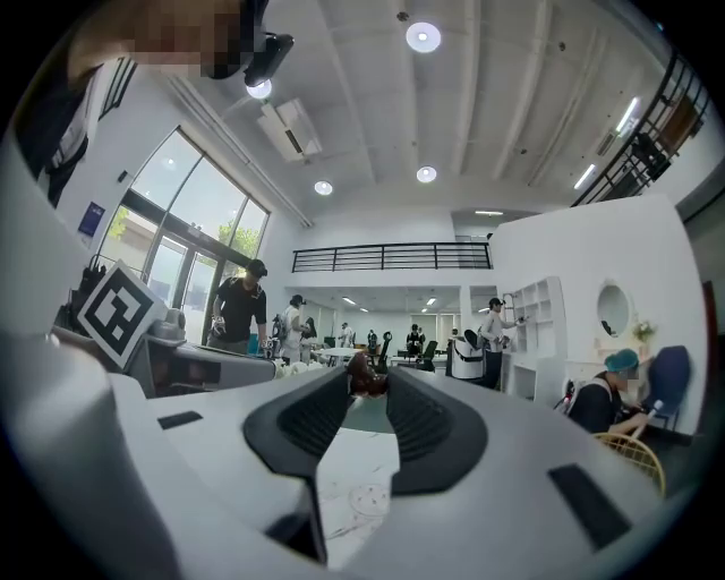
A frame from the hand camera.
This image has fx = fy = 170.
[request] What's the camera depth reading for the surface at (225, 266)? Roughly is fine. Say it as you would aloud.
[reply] Three hundred fifty-six centimetres.
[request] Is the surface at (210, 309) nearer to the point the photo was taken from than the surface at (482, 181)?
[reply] Yep.
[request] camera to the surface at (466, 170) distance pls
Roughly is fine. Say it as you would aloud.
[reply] Four hundred forty-four centimetres.
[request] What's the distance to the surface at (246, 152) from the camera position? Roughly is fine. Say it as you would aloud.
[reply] Two hundred eighty-nine centimetres.
